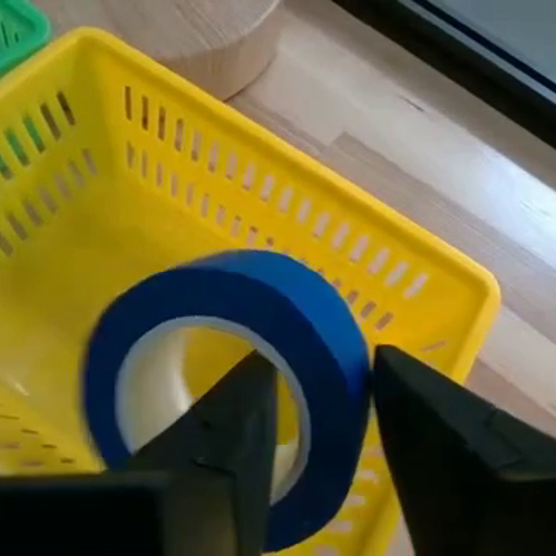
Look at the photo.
Figure out whether the yellow slotted plastic basket at (246, 232) lies left or right of the hand. Reply in plain English.
=> To reach the yellow slotted plastic basket at (246, 232), the hand has to go left.
How far does the hand have to reach forward to get level with the yellow slotted plastic basket at (246, 232)? (Unit: cm) A rough figure will do. Reply in plain English.
=> Projected onto the approach axis, the distance from the fingertips to the yellow slotted plastic basket at (246, 232) comes to 8 cm.
